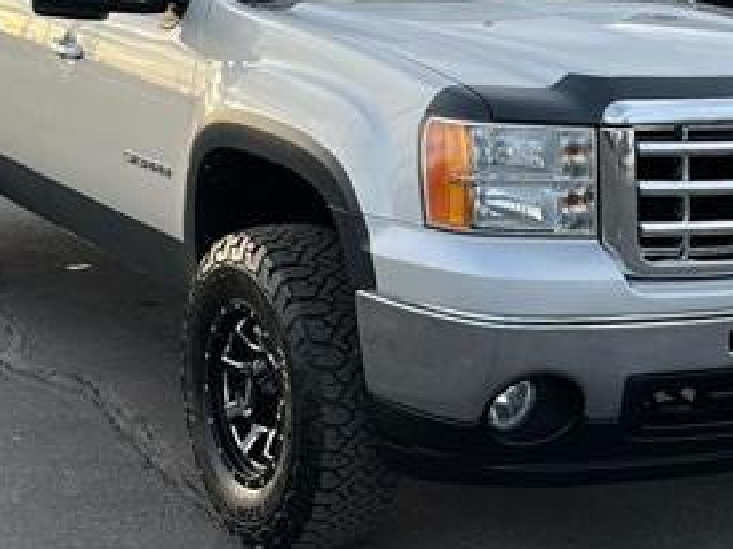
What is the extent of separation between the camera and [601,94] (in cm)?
308

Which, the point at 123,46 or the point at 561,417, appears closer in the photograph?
the point at 561,417

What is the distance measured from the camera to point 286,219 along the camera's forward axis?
405cm

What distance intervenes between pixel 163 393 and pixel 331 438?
1711 mm

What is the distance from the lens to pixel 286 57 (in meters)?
3.64

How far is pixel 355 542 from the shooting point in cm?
371

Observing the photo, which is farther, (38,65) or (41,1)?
(38,65)

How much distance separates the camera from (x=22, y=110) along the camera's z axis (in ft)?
17.3

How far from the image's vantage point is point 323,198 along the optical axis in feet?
11.3

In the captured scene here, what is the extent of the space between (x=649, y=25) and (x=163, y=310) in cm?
285

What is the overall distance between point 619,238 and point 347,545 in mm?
1158

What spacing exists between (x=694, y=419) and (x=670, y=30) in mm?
1139

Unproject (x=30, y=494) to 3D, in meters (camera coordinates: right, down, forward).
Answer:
(-0.96, 0.62, 4.13)

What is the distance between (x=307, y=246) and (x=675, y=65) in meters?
1.02

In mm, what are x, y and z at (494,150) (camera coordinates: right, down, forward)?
(285, -276, 3071)

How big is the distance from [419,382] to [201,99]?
1.27 meters

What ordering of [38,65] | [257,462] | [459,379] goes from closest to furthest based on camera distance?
[459,379], [257,462], [38,65]

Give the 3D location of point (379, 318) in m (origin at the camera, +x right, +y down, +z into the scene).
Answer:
(0.03, 0.10, 3.21)

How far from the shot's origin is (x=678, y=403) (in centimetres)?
322

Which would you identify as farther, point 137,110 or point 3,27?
point 3,27

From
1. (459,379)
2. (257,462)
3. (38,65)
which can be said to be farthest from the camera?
(38,65)

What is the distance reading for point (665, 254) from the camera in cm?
315

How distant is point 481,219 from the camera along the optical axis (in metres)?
3.09
